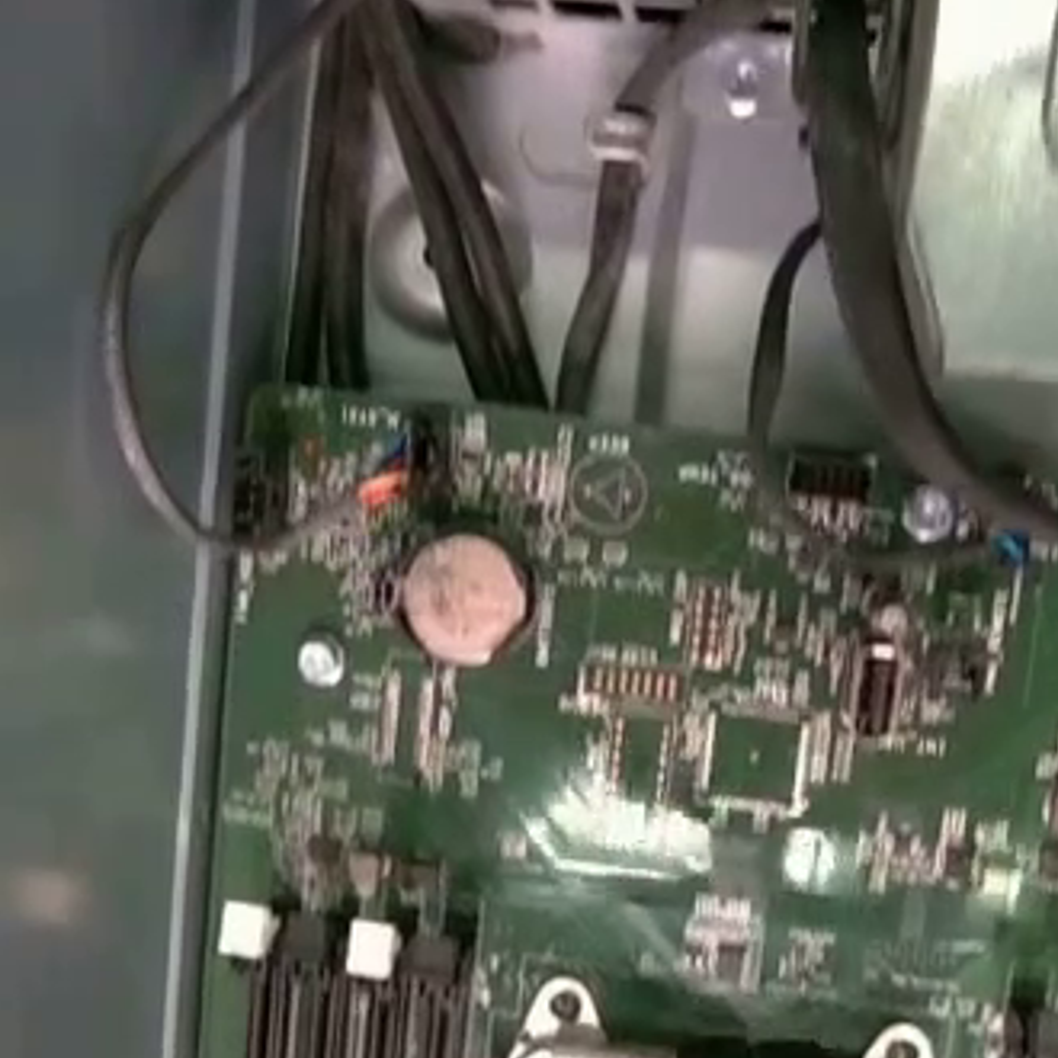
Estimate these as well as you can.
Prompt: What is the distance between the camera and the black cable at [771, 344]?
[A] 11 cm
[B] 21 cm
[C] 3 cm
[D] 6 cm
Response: B

